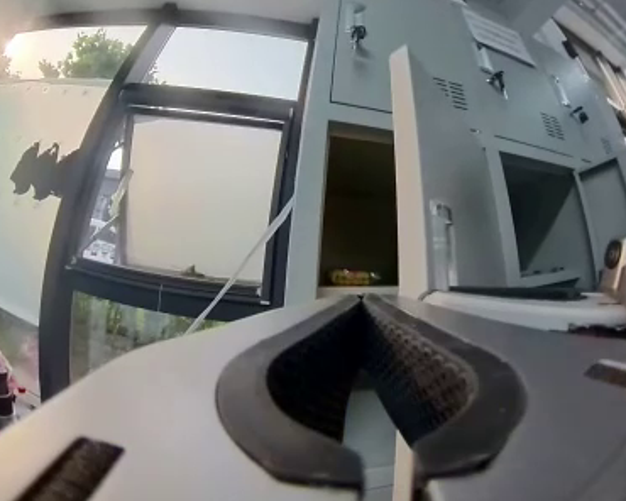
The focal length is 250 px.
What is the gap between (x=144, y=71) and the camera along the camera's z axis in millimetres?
1039

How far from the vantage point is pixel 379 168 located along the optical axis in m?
0.461

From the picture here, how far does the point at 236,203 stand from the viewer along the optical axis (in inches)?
46.06

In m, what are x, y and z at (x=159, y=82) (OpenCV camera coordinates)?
(-0.856, -0.818, 1.092)

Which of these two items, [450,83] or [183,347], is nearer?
[183,347]

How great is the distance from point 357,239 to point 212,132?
916 millimetres

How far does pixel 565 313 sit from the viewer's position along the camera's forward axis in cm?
7.4

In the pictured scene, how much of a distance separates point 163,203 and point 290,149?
2.150ft

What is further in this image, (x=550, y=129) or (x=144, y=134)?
(x=144, y=134)

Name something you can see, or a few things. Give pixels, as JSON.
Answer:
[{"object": "open door", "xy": [445, 198]}]

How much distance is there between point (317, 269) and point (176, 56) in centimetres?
156.3

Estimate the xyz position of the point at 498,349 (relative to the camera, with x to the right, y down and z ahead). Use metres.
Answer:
(0.052, 0.033, 0.065)

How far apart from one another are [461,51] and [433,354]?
56.9 cm

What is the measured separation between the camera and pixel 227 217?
117.6 cm

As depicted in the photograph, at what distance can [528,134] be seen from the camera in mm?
344

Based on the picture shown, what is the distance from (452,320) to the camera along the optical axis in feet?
0.285

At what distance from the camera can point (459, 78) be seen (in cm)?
34.1

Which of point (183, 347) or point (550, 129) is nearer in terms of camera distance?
point (183, 347)
